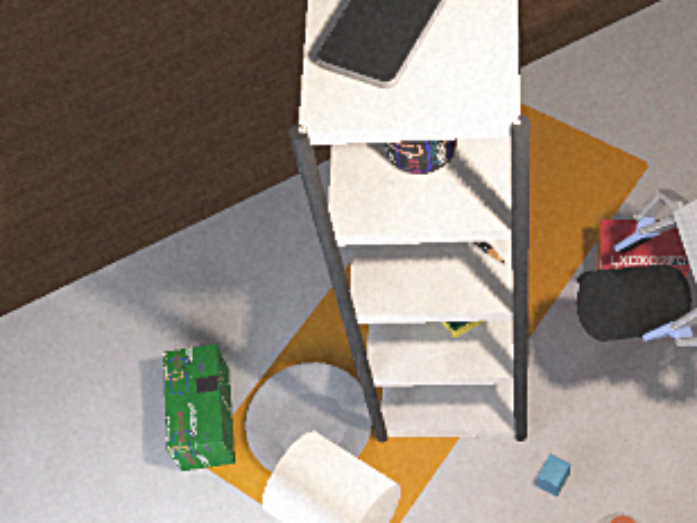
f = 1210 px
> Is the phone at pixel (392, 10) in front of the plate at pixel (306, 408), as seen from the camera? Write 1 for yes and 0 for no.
1
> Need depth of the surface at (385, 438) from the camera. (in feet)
5
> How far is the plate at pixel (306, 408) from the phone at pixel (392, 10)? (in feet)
2
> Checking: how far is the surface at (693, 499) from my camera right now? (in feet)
5
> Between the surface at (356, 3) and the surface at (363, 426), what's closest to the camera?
surface at (356, 3)
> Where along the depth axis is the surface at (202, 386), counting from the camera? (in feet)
5
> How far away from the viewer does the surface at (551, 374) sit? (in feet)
5
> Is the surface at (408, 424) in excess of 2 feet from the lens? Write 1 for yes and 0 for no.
1
